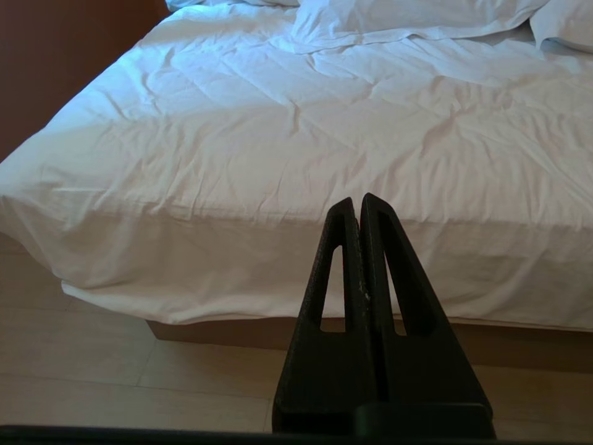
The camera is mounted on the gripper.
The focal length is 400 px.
(1) depth check: the spot at x=549, y=401 beyond the spot at x=250, y=230? True or false?
Solution: true
(2) What's the distance from my viewpoint to the bed at x=359, y=143?
Solution: about 728 millimetres
(3) Distance to the spot at x=495, y=99 exceeds distance to the spot at x=509, y=142 by how much?
Solution: about 124 millimetres
(4) How long would a straight line from the bed at x=359, y=143 to the spot at x=352, y=133 be?
Solution: about 36 millimetres
(5) How far off is the spot at x=352, y=133 from whoever took this picture?
Solution: about 754 millimetres
